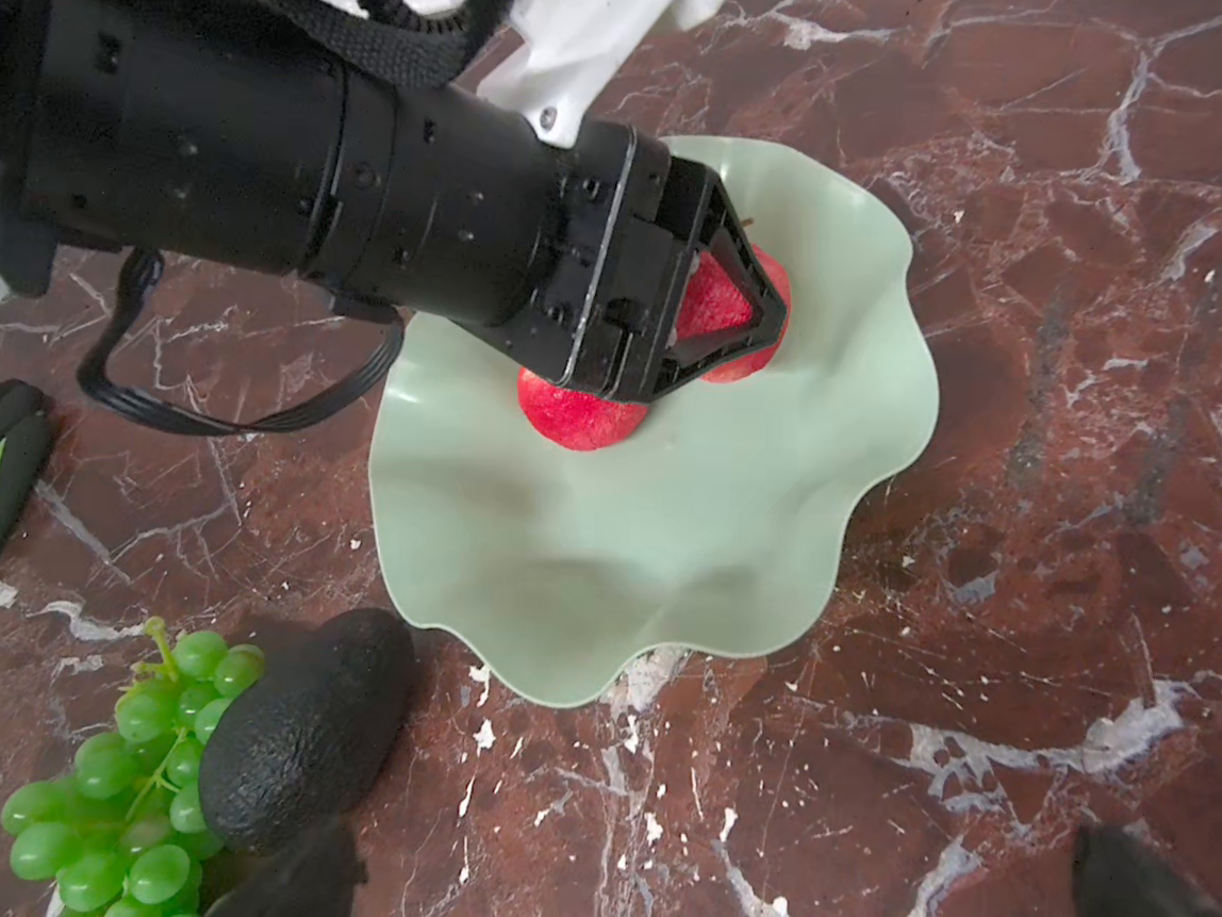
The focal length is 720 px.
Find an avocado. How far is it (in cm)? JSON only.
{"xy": [300, 740], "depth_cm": 26.6}
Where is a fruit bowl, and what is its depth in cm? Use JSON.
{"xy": [571, 558], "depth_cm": 30.9}
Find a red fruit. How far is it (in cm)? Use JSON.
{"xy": [577, 421], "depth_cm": 30.3}
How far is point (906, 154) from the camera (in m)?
0.359
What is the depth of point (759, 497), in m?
0.296
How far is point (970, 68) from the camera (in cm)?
37.1
